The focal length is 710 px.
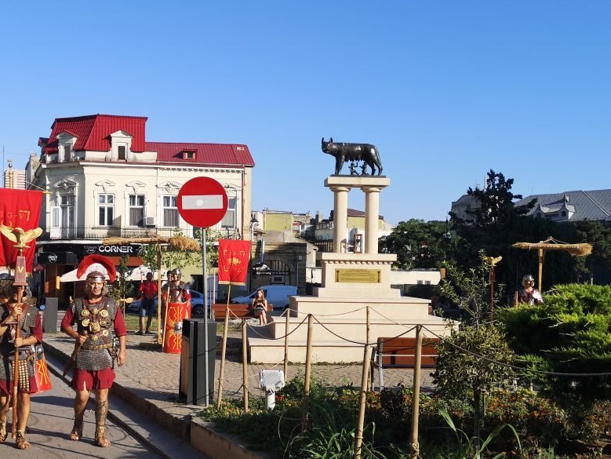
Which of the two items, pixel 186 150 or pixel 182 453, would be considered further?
pixel 186 150

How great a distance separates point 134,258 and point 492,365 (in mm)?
22146

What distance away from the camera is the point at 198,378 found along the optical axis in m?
8.70

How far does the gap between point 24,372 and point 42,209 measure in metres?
44.8

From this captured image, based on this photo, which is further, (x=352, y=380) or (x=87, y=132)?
(x=87, y=132)

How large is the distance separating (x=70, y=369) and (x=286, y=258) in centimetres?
4382

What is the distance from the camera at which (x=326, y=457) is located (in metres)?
5.21

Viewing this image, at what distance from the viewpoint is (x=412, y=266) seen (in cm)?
5417

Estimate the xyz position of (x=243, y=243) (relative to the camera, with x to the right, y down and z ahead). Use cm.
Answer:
(-182, 42, 2090)

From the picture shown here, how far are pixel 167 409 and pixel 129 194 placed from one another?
4100 cm

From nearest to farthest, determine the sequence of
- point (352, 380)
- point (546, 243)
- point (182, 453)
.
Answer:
point (182, 453)
point (352, 380)
point (546, 243)

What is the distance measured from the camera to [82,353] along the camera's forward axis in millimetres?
7445

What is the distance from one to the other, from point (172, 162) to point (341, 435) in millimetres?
44862

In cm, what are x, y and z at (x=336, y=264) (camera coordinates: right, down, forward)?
(67, 78, 1563)

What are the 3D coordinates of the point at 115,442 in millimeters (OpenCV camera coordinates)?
(-2115, 2375, 7779)

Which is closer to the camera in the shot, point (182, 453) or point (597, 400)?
point (597, 400)

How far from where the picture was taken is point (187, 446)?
746cm

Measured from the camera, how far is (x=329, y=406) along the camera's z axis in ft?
20.0

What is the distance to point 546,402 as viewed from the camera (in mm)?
6546

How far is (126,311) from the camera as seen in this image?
36.9m

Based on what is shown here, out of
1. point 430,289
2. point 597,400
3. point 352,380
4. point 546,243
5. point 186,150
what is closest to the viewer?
point 597,400

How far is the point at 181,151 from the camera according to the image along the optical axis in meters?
50.6

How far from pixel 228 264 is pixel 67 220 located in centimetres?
3059
